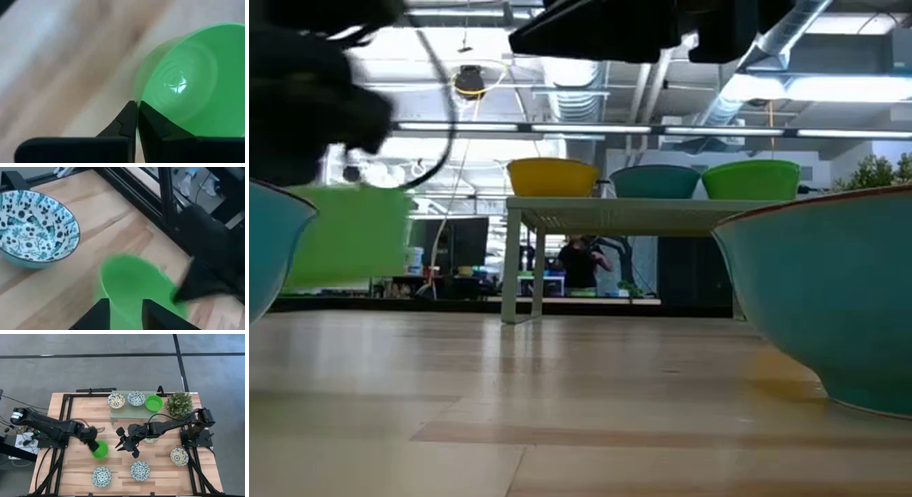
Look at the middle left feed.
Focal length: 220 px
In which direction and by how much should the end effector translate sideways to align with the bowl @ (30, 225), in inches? Left 4.7 in.
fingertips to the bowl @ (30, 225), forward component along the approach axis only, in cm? 23.3 cm.
